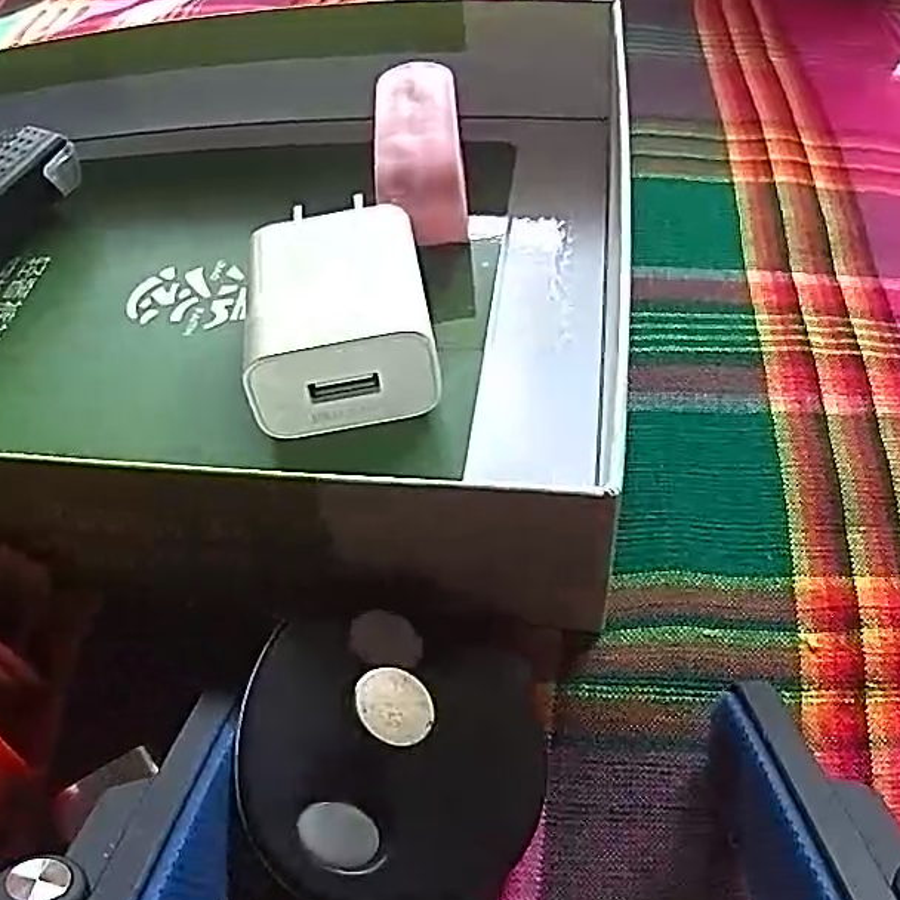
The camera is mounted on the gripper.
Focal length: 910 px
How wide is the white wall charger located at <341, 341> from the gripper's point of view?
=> roughly 31mm
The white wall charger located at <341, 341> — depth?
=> roughly 147mm
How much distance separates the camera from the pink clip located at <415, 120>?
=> roughly 183mm
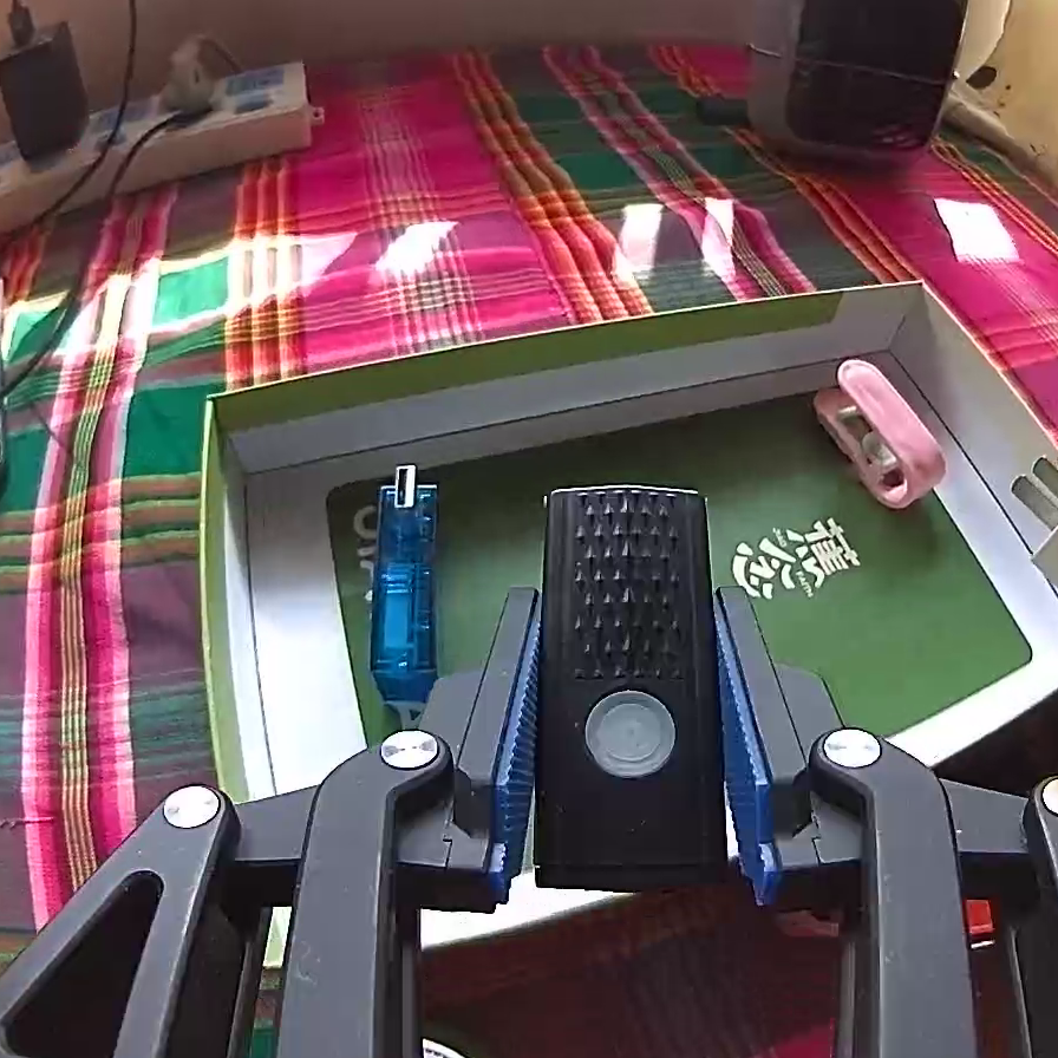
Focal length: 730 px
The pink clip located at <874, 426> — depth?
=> roughly 215mm
